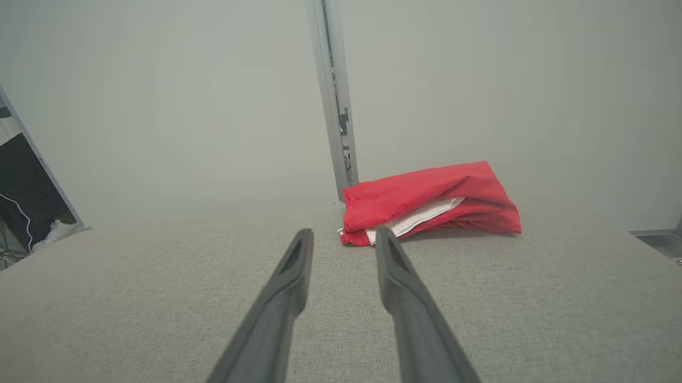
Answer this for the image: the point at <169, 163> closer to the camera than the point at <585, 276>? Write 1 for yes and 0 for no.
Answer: 0
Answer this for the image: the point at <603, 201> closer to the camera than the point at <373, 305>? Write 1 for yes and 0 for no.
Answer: 0
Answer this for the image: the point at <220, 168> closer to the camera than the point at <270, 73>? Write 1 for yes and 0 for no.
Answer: 0
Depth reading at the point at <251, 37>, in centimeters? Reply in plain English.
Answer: The distance between the lens and the point at <251, 37> is 63.5 centimetres.
